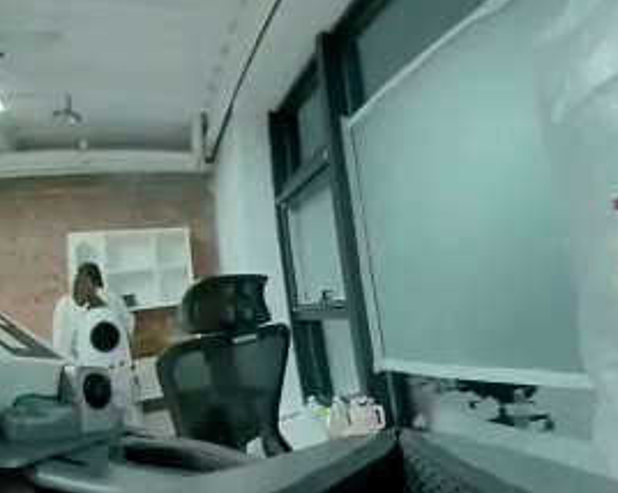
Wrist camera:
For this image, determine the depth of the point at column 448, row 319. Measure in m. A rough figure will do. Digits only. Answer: 1.16
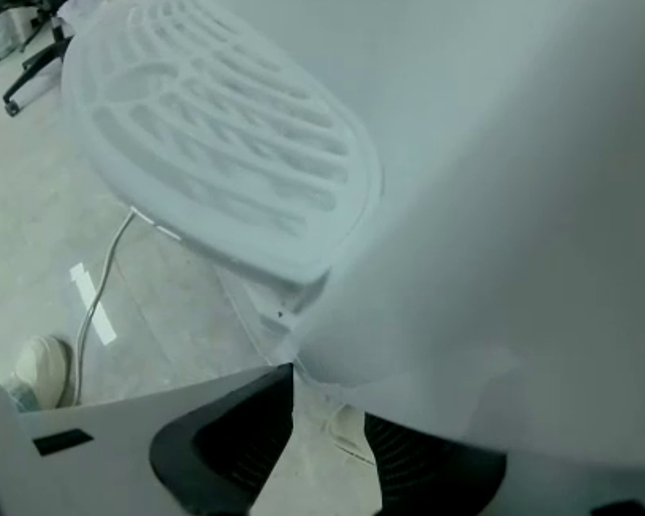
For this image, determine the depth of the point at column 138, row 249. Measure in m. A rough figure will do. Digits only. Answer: 0.45
